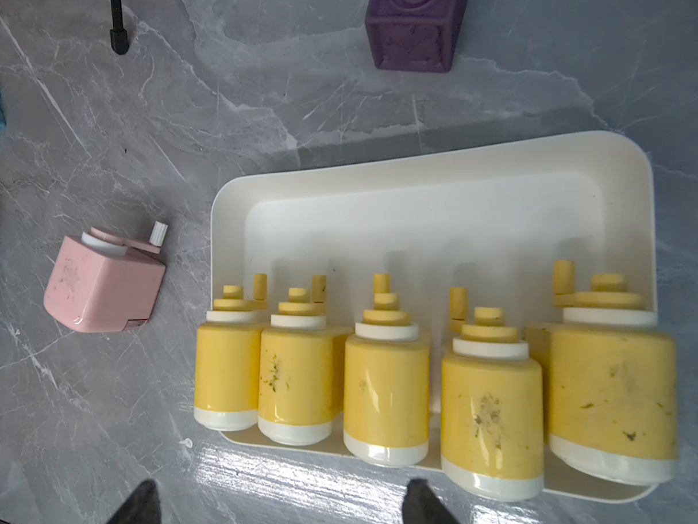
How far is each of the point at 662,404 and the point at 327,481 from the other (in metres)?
0.210

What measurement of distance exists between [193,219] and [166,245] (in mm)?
37

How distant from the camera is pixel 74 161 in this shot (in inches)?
14.93

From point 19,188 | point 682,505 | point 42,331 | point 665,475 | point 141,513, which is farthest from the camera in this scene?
point 19,188

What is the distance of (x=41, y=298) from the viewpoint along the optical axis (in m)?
0.375

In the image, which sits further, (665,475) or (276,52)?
(276,52)

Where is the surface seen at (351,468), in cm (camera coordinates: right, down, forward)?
(0.0, 14.6, 29.2)

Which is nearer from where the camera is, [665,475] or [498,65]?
[665,475]

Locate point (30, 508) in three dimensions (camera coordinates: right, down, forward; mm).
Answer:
(-346, 250, 355)

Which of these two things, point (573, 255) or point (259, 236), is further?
point (259, 236)

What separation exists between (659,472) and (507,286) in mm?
120

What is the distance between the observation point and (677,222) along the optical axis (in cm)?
26.9

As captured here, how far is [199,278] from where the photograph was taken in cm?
33.5

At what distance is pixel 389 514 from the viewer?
0.284 m

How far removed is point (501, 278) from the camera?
0.923 ft

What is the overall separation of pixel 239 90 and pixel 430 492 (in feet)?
1.112

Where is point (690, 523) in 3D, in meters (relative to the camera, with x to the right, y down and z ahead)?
(0.190, 0.140, 0.252)

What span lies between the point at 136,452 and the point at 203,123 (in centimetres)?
29.8

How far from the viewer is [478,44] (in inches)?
11.92

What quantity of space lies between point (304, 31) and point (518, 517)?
37.4 centimetres

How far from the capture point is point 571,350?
19.9 centimetres

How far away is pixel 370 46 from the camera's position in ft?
0.951

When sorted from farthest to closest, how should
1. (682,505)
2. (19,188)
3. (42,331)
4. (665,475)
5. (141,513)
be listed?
(19,188)
(42,331)
(682,505)
(665,475)
(141,513)
